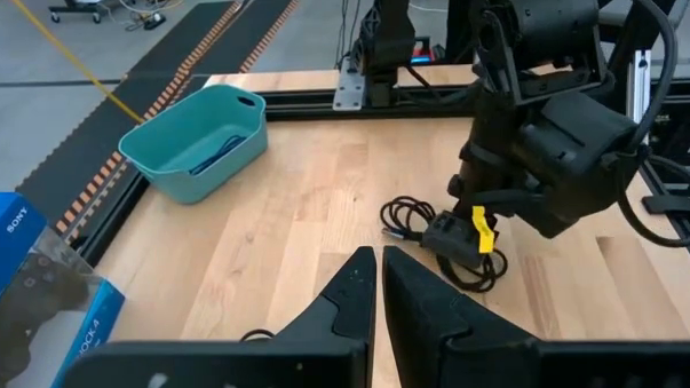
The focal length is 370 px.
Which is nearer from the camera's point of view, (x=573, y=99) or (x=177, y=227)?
(x=573, y=99)

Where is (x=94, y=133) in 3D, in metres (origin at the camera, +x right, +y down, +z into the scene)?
(-1.543, -0.373, 2.261)

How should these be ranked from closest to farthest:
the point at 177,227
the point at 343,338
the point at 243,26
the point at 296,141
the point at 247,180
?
the point at 343,338, the point at 177,227, the point at 247,180, the point at 296,141, the point at 243,26

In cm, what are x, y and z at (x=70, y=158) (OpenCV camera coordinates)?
(-157.7, -20.4, 210.3)

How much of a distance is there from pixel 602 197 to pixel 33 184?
2.53 metres

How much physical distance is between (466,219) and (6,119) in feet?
10.80

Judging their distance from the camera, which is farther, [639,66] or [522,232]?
[639,66]

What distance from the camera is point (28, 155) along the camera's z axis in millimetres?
2183

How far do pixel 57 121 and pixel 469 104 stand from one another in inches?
109.47

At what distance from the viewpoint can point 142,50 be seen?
306.8cm

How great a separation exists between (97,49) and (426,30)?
277.3 centimetres

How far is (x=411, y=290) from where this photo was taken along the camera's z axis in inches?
2.93

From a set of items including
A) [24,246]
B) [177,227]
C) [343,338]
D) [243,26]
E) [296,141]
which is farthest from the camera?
[243,26]

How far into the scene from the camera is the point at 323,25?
301.5cm

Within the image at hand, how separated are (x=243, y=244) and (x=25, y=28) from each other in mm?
4807

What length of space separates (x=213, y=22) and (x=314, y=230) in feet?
11.29

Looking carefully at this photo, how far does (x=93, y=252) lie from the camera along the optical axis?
0.48 m

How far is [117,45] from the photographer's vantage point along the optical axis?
3203 millimetres

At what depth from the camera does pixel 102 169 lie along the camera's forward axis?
198.9 centimetres

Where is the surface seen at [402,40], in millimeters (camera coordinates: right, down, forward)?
(84, -225, 546)

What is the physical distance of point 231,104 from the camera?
2.084 ft

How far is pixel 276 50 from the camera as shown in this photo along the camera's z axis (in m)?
2.78

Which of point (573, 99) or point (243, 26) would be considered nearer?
point (573, 99)
